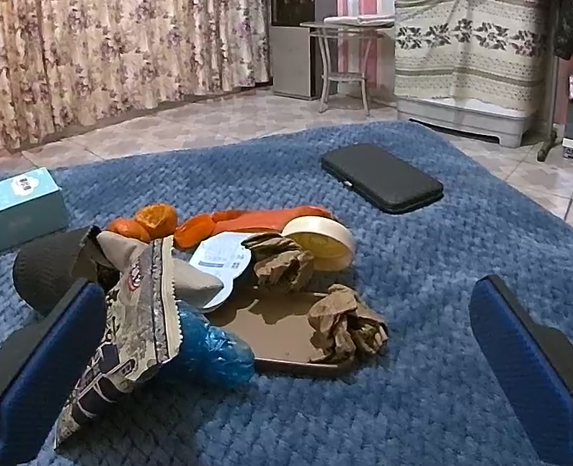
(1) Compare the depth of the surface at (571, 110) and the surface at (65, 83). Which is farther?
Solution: the surface at (65, 83)
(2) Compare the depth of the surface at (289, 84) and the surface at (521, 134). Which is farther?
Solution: the surface at (289, 84)
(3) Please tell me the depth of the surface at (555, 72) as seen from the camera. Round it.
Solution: 6 feet
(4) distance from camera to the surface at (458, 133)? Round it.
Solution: 7 feet
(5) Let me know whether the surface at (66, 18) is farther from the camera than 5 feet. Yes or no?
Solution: yes
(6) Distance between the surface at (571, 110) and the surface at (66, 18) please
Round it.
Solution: 9 feet
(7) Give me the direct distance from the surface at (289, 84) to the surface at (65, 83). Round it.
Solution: 5 feet
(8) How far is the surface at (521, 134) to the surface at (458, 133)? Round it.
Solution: 1 foot
